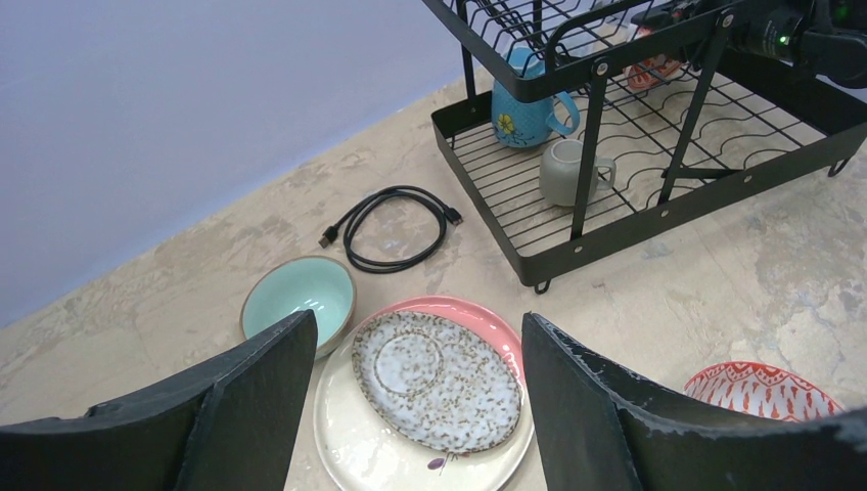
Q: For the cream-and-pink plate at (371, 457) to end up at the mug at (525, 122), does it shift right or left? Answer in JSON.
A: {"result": "right"}
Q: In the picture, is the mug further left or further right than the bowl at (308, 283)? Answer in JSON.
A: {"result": "right"}
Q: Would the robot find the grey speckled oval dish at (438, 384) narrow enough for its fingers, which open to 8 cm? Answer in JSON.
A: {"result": false}
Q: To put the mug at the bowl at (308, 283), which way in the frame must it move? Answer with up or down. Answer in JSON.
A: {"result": "down"}
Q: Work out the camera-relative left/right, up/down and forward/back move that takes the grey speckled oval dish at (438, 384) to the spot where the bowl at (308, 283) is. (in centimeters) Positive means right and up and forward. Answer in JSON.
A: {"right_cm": -13.9, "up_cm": 8.8, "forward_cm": 6.3}
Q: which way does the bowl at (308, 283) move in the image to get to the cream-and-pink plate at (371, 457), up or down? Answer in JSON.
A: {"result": "down"}
